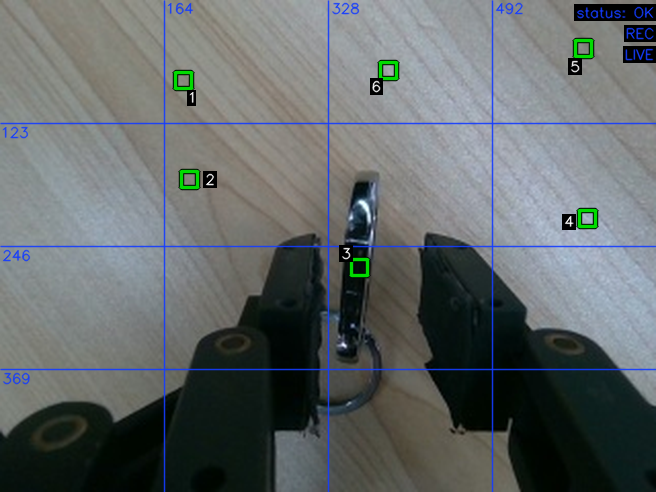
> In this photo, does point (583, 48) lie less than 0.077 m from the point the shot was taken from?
no
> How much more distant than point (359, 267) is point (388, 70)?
0.034 m
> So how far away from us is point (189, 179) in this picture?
0.129 m
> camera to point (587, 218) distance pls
0.117 m
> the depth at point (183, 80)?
0.128 m
